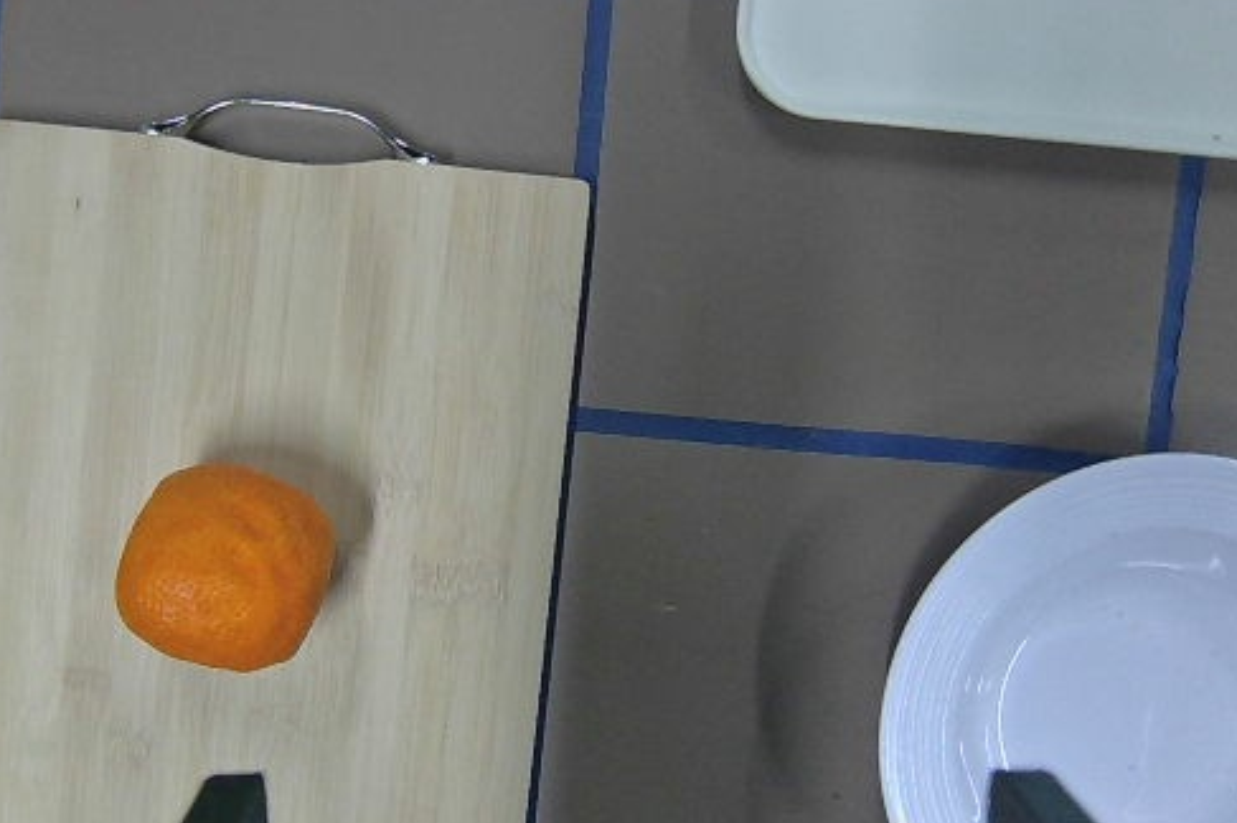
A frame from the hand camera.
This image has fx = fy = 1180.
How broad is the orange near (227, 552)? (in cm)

7.0 cm

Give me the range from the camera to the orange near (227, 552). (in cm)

40.7 cm

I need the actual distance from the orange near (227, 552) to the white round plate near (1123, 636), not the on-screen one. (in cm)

35.8 cm

